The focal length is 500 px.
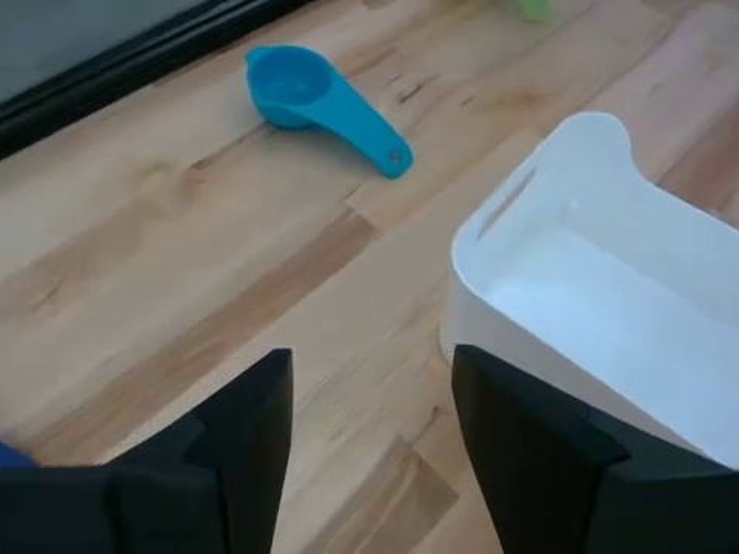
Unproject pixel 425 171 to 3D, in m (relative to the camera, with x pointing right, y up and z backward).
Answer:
(0.041, 0.078, -0.376)

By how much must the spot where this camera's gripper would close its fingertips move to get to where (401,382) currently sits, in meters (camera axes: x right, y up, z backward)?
(0.017, -0.039, -0.174)

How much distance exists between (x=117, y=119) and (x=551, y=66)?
1.236 feet

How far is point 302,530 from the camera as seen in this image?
0.775ft

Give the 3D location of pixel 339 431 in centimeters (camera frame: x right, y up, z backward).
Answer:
(-1.6, -8.2, -26.4)

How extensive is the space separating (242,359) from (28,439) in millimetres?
118

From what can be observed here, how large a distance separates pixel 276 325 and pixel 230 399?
22.0cm

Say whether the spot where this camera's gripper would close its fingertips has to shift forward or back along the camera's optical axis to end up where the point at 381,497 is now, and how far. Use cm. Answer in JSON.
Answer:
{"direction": "forward", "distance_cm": 13.9}

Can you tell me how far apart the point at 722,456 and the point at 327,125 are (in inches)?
11.94

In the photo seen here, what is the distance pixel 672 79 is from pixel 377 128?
11.40 inches

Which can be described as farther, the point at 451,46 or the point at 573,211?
the point at 451,46

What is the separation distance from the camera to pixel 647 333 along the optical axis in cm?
31.3

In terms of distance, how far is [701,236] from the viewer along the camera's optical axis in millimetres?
293

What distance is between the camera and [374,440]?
0.264 metres

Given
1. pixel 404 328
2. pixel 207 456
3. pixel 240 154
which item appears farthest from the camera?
pixel 240 154

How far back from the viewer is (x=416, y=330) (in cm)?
30.3

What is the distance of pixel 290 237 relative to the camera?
1.085 feet

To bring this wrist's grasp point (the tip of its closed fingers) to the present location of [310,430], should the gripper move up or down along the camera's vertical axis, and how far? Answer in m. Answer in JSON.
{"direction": "down", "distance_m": 0.061}

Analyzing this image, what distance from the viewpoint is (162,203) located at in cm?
33.6

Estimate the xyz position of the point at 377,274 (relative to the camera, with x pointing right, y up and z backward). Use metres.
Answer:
(0.005, 0.001, -0.322)

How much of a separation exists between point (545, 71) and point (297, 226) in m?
0.280

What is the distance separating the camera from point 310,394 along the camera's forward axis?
274mm

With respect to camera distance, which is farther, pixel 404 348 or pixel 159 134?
pixel 159 134

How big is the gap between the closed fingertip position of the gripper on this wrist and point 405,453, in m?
0.169

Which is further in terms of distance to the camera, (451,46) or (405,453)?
(451,46)

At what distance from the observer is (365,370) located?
0.934 feet

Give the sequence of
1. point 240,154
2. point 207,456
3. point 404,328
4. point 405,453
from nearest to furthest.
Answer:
1. point 207,456
2. point 405,453
3. point 404,328
4. point 240,154
